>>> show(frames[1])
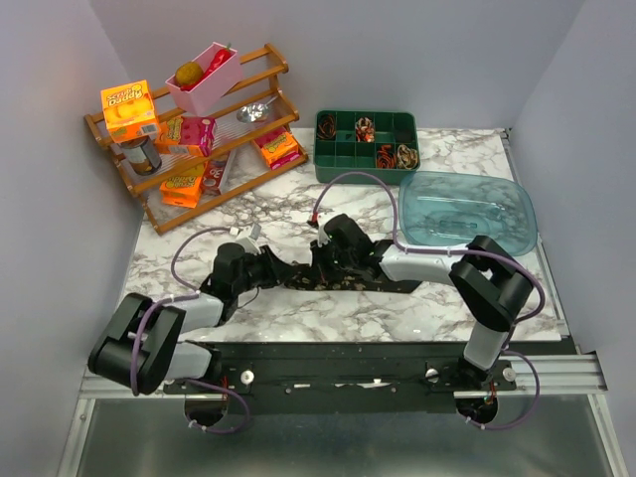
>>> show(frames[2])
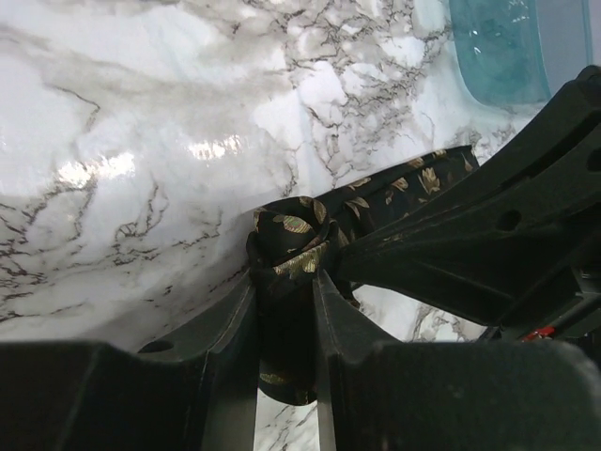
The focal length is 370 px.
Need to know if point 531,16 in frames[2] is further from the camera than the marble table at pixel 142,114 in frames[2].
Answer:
Yes.
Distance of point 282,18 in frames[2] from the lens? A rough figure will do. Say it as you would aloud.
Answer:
Twenty centimetres.
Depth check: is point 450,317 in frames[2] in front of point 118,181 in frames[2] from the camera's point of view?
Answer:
No.
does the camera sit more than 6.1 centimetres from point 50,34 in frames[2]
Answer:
Yes.
